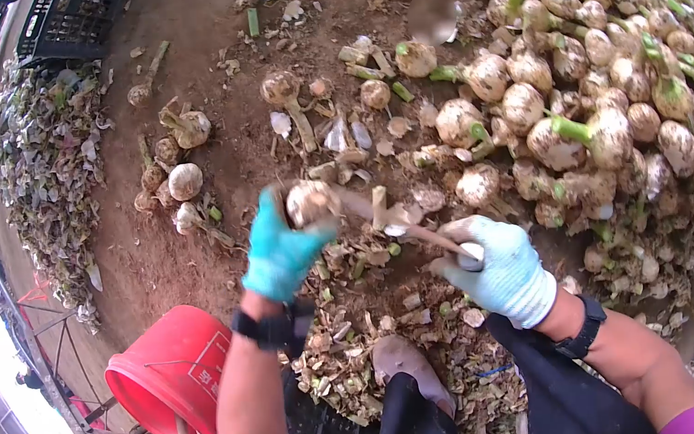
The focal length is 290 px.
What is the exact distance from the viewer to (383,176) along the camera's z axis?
38.1 centimetres

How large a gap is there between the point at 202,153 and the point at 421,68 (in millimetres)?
357

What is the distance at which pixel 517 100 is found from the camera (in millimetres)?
241

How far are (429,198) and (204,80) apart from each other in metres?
0.405

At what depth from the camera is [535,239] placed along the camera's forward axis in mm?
355

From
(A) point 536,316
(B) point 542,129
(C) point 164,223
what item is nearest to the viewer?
(A) point 536,316

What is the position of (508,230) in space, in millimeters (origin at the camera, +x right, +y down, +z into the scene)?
(134, 10, 210)

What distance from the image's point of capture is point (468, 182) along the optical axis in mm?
324

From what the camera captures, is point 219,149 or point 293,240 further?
point 219,149

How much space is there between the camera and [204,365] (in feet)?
1.300

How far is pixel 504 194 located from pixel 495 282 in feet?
0.646

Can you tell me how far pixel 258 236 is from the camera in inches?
10.50

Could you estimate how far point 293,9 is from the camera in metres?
0.332

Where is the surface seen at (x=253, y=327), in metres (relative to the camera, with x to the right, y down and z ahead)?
(-0.088, 0.101, 0.240)

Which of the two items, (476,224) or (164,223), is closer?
(476,224)

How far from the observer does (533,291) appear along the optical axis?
18.9cm

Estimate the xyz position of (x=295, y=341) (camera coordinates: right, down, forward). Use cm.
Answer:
(-5.9, 13.7, 29.1)

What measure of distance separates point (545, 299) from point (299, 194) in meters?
0.254

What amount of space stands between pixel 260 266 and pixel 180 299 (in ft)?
1.344

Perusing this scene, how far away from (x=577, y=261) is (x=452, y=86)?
0.343 meters

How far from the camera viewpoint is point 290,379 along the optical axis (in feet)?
1.540

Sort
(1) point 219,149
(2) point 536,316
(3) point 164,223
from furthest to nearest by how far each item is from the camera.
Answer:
(3) point 164,223, (1) point 219,149, (2) point 536,316

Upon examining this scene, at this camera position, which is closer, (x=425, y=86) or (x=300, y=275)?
(x=300, y=275)
